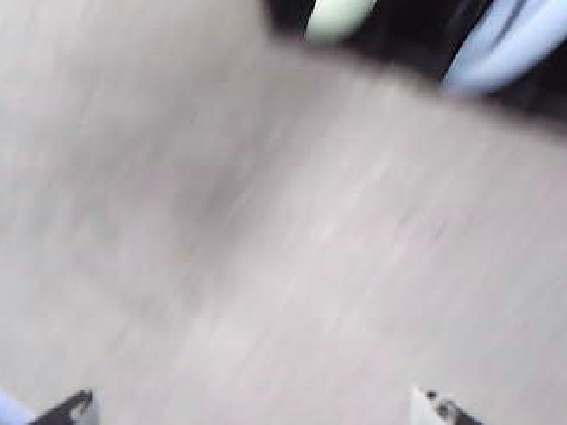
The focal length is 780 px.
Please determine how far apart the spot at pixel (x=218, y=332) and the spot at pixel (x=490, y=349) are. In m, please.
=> approximately 0.173 metres
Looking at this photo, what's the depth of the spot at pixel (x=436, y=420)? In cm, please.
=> approximately 12.0 centimetres
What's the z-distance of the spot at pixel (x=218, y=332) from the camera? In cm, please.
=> approximately 51.2 centimetres
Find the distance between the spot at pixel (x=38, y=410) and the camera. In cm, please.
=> approximately 50.7 centimetres
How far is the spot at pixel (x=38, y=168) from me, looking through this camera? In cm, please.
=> approximately 61.2 centimetres
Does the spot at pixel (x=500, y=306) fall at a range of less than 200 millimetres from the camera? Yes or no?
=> no
